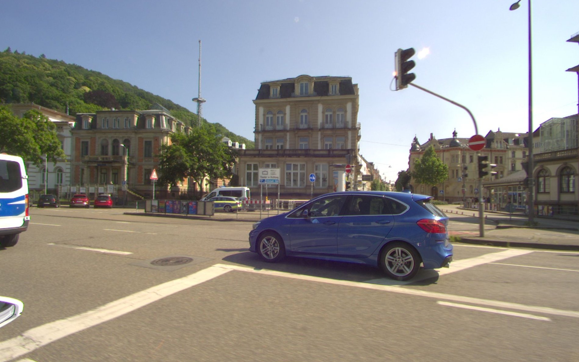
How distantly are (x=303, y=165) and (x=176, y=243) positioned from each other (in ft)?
117

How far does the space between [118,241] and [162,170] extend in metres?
30.2

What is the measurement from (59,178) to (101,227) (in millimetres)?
45457

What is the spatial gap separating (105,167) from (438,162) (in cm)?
6724

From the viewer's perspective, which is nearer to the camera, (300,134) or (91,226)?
(91,226)

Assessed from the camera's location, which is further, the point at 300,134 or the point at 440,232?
the point at 300,134

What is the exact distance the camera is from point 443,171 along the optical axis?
69664 millimetres

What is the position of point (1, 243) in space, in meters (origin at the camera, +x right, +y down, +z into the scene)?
(-7.96, 1.65, 8.23)

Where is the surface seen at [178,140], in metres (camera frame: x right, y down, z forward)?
(-15.00, -5.26, 40.40)

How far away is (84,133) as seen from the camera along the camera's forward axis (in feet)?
154

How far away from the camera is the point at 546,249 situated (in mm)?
9553

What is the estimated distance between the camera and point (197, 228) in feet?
46.2

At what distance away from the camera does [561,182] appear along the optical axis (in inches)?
1174

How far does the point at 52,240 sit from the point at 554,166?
4009 centimetres

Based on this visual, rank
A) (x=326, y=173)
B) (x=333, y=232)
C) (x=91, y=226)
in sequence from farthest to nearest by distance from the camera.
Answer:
(x=326, y=173)
(x=91, y=226)
(x=333, y=232)

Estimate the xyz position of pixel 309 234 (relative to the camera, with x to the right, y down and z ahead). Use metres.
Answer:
(0.40, 1.04, 6.01)

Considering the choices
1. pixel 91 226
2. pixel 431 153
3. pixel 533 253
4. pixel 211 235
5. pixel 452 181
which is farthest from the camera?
pixel 452 181

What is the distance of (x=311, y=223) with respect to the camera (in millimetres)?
6021

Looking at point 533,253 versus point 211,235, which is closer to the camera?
point 533,253

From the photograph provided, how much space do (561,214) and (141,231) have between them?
3721 cm

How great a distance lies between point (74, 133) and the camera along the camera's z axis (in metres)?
47.1

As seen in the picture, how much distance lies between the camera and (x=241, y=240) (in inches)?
392

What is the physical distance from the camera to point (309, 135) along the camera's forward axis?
44.0 meters
